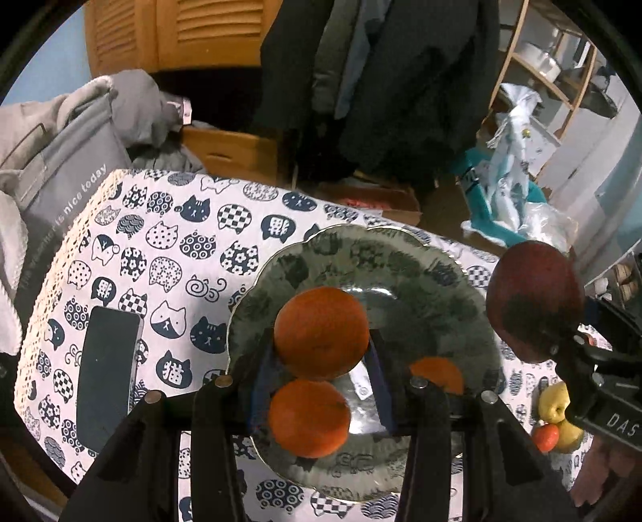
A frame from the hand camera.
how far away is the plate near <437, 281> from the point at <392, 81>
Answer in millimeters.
Somewhere around 319mm.
